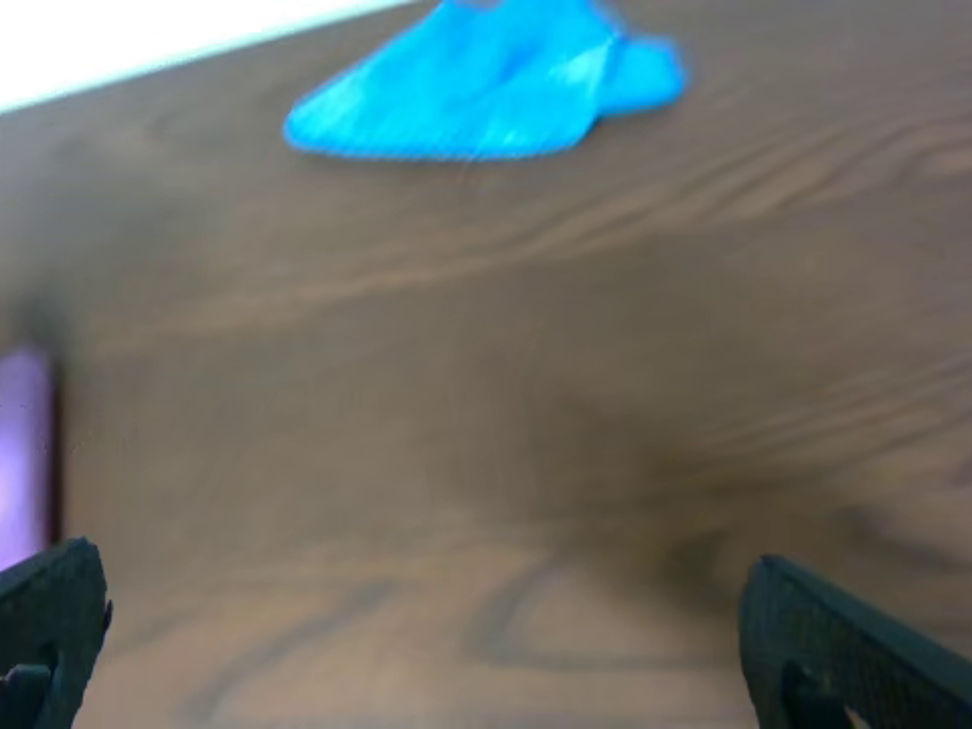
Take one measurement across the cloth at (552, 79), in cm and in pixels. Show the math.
Physical span ≈ 25.4 cm
Endpoints: (333, 79), (685, 79)
Span in pixels = 685 - 333 = 352 px
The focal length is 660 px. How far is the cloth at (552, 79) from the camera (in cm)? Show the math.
Depth = focal length * physical span / span in pixels = 660 * 25.4 / 352 = 47.6 cm
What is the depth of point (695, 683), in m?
0.268
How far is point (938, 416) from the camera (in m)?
0.305
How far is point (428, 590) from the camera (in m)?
0.311
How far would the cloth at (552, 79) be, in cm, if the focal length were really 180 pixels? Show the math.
Depth = focal length * physical span / span in pixels = 180 * 25.4 / 352 = 13.0 cm
